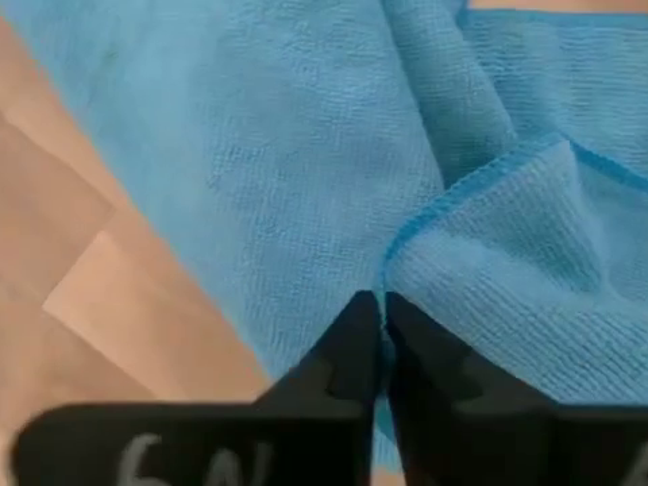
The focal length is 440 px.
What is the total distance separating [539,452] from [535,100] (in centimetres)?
15.1

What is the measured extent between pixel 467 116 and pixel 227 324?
119 mm

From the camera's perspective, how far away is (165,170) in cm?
14.7

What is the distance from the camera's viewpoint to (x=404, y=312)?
89 millimetres

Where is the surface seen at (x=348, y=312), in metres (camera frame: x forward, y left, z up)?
(0.089, -0.005, -0.014)

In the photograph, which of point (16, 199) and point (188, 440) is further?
point (16, 199)

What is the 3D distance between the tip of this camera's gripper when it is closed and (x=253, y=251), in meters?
0.048

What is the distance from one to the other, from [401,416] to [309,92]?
9.8 cm

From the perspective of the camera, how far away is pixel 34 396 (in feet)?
0.590

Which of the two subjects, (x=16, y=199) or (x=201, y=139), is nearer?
(x=201, y=139)

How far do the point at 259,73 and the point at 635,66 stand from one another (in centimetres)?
14.0

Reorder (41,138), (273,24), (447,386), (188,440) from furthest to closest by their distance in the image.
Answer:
(41,138)
(273,24)
(447,386)
(188,440)

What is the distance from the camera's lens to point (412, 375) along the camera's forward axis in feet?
0.245

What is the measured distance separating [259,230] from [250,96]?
0.138 feet

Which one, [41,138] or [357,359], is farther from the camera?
[41,138]

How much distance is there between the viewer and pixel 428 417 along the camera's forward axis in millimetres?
67

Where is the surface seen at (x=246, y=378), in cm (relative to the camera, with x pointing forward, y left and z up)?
(17.7, 3.1, -5.5)

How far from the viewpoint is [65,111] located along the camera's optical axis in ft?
0.563

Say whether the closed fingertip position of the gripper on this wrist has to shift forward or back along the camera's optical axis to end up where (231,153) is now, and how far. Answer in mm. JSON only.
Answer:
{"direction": "forward", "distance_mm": 30}

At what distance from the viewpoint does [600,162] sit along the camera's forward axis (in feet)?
0.522

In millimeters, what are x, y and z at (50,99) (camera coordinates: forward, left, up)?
(171, 106, 56)

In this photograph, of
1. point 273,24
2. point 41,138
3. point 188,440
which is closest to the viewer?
point 188,440

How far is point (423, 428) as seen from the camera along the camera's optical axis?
0.230 ft

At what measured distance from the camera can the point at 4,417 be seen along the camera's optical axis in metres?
0.181

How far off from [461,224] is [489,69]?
0.070 m

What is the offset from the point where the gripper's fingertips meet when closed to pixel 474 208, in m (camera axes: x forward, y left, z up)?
(0.014, -0.030, 0.028)

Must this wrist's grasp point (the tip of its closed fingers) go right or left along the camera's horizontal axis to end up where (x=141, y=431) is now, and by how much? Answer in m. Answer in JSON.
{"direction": "left", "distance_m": 0.028}
